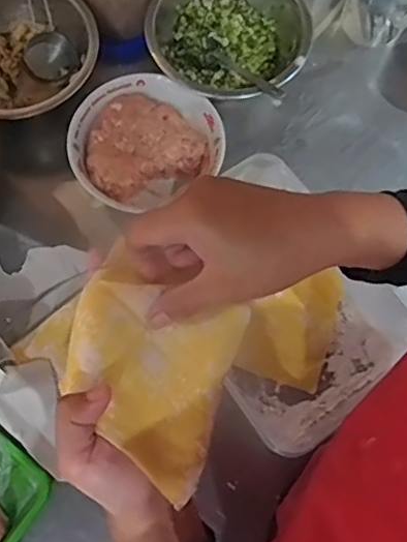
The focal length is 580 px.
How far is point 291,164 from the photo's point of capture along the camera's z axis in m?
0.630

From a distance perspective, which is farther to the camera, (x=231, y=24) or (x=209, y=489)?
(x=231, y=24)

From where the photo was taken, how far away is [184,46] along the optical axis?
2.069 feet

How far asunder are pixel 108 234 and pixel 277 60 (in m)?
0.267

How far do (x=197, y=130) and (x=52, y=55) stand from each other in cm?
18.7

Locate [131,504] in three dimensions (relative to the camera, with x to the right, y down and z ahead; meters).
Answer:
(-0.040, 0.128, 0.326)

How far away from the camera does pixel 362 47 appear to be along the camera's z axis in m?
0.670

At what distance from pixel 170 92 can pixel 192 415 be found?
1.159 feet

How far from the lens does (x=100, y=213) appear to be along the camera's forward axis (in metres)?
0.598

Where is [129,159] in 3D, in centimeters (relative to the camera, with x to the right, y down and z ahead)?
(-7.3, -11.0, 56.5)

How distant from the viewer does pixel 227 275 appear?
1.070 ft

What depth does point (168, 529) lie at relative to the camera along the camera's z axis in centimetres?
33.8

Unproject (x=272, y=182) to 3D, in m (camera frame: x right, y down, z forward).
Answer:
(0.064, -0.084, 0.552)

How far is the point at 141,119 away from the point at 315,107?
0.647ft

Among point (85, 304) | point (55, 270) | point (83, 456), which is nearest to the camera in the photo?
point (83, 456)

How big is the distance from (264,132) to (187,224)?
33.7 cm

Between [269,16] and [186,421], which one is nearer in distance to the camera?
[186,421]

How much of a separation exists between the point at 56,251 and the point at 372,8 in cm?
42.0

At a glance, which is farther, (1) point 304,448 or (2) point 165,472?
(1) point 304,448

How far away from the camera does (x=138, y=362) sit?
346 millimetres

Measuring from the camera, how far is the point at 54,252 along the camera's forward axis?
0.541 meters

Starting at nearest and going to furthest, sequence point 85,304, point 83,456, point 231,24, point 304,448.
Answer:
point 83,456
point 85,304
point 304,448
point 231,24

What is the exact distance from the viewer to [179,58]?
62.1cm
